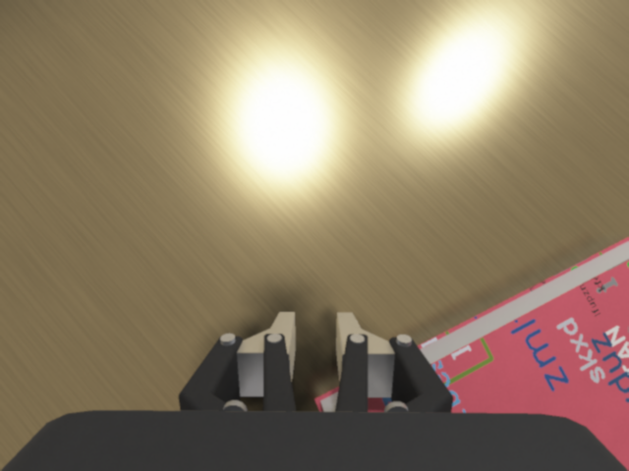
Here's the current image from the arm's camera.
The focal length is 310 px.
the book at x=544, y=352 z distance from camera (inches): 4.7
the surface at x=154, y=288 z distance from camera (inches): 5.5
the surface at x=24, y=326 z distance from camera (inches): 5.2
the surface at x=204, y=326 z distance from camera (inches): 5.4
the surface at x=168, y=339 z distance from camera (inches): 5.3
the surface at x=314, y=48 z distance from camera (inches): 6.8
